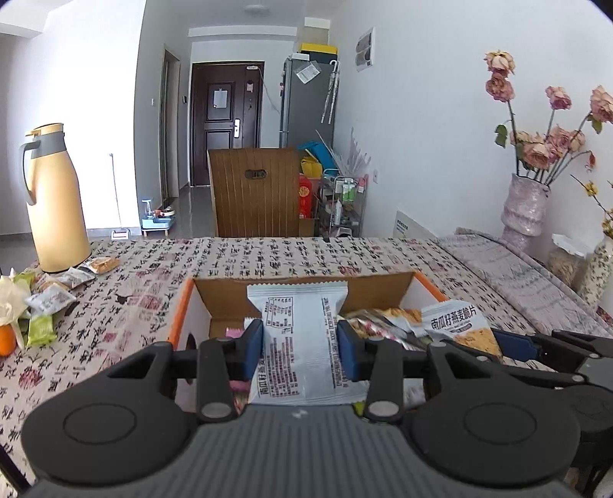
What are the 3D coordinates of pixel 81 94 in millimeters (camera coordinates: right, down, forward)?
(-2088, -1540, 1780)

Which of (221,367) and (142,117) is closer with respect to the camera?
(221,367)

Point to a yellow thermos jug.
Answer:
(54, 199)

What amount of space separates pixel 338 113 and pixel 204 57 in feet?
8.830

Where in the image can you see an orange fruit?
(6, 338)

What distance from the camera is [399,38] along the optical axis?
1.334 metres

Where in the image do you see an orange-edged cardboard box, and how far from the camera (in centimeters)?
[180,306], 29.5 centimeters

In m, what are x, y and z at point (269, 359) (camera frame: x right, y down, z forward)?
(-0.015, 0.050, 0.134)

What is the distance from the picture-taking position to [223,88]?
3.921 meters

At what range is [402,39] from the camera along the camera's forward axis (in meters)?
1.309

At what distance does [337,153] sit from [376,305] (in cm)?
258.7

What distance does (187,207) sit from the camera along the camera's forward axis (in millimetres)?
3346

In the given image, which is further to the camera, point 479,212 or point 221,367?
point 479,212

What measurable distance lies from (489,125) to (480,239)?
1.662 ft

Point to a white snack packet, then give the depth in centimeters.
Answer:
[300, 337], 14.1 centimeters

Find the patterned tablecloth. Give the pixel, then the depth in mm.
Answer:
(268, 256), 588 mm

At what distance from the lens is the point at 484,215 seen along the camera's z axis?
3.055 feet

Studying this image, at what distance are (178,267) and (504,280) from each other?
0.699 meters

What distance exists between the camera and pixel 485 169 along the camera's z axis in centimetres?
89.7

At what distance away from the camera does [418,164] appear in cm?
137.5

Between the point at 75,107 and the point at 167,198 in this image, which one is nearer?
the point at 75,107

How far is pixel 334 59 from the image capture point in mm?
2557
